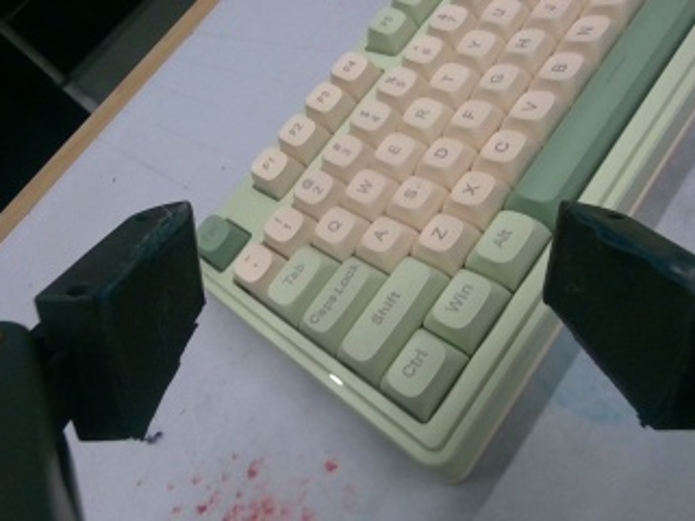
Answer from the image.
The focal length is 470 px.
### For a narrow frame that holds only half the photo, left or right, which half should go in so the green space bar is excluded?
left

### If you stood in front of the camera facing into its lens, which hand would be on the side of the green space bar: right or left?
left

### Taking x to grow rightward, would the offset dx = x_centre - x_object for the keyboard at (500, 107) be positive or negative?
negative

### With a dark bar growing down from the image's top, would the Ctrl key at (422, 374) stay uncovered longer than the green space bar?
yes

